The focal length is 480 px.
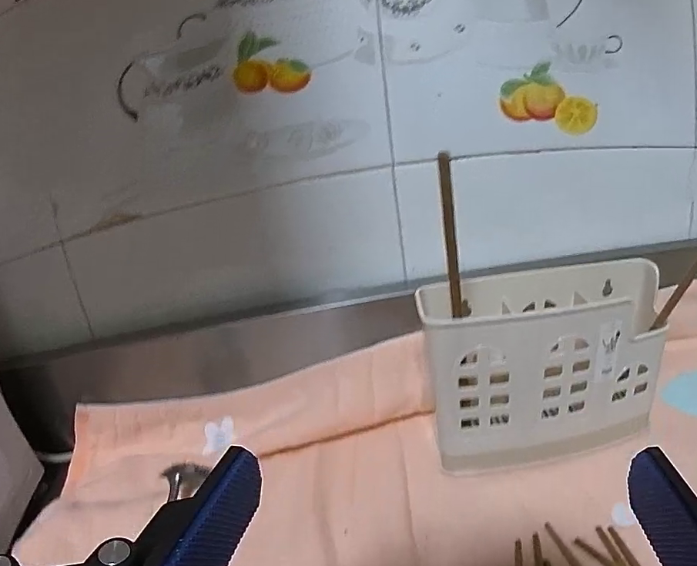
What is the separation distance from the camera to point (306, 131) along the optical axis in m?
0.39

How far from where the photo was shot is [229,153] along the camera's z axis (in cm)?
39.1

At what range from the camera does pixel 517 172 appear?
407 millimetres

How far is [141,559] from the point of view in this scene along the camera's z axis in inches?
2.77

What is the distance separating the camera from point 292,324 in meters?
0.42

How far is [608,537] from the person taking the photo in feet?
0.84

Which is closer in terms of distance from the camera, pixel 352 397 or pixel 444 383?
pixel 444 383

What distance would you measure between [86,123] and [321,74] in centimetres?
21.8

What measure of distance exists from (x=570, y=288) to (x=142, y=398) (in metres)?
0.41

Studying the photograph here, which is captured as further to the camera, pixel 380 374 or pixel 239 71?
pixel 380 374

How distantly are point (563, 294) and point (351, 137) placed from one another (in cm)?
21.8

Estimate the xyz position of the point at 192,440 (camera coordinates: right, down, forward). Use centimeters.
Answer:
(-15.9, 14.9, 43.4)

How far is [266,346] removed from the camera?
42.7 cm

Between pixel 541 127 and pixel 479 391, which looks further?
pixel 541 127

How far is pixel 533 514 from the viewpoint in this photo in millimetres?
294

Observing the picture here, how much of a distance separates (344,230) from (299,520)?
0.25 metres

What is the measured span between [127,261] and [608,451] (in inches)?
18.20

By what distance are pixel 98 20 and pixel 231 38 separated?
13.4 cm

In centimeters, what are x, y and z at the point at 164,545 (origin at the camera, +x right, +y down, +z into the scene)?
(-3.7, 4.7, 7.4)

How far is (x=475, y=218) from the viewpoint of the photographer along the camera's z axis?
1.384 feet

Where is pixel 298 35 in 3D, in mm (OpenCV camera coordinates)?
(-50, -205, 357)
